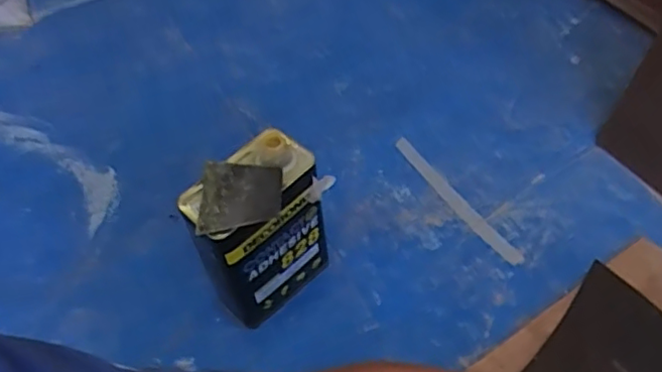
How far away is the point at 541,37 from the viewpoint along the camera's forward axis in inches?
51.97

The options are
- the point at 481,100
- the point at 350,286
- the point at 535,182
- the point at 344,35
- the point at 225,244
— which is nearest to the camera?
the point at 225,244

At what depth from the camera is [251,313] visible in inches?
34.86

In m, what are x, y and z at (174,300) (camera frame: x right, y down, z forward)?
(-0.240, 0.177, 0.959)

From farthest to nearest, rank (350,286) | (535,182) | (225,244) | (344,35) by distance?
(344,35)
(535,182)
(350,286)
(225,244)

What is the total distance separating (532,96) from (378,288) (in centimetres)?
52.9

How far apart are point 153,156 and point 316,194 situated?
1.434 feet

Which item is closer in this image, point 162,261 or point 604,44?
point 162,261

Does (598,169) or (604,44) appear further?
(604,44)

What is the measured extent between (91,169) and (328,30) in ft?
1.852

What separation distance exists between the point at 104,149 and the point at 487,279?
0.755m

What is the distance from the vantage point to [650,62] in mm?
983

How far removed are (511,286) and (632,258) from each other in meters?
0.189

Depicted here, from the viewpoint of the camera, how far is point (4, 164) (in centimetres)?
117.0

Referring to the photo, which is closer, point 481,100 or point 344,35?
point 481,100

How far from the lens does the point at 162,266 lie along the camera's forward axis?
0.988 meters

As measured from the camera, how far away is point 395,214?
1026mm

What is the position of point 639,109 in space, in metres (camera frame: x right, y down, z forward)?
(0.494, -0.123, 1.014)

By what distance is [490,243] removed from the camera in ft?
3.175

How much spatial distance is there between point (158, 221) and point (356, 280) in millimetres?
366

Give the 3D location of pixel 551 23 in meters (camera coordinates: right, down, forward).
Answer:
(0.469, -0.345, 1.342)

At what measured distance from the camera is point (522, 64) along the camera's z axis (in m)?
1.270

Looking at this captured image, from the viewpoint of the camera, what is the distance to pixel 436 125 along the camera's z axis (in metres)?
1.136
